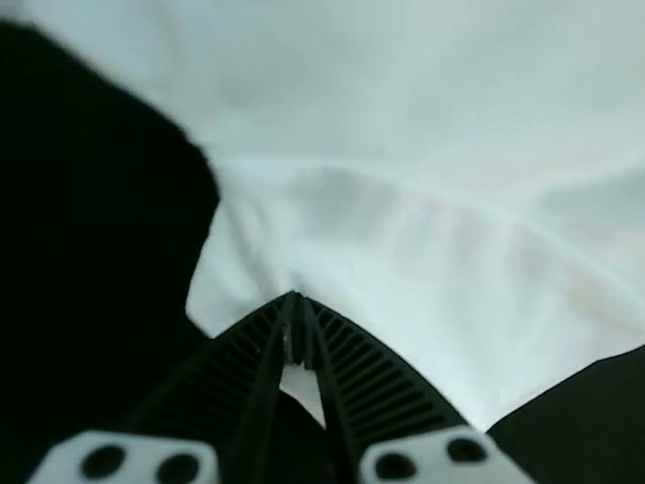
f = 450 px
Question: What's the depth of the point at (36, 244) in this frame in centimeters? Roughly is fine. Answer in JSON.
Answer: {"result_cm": 13}

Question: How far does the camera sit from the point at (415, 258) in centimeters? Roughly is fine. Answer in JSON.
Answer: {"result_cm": 14}

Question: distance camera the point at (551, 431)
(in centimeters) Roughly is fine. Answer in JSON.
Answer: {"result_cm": 17}

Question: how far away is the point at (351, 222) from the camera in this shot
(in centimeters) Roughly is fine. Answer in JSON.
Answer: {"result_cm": 14}

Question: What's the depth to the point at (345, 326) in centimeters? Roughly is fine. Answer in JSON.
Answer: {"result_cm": 11}

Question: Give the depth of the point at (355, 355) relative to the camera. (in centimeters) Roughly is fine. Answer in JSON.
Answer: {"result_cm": 10}

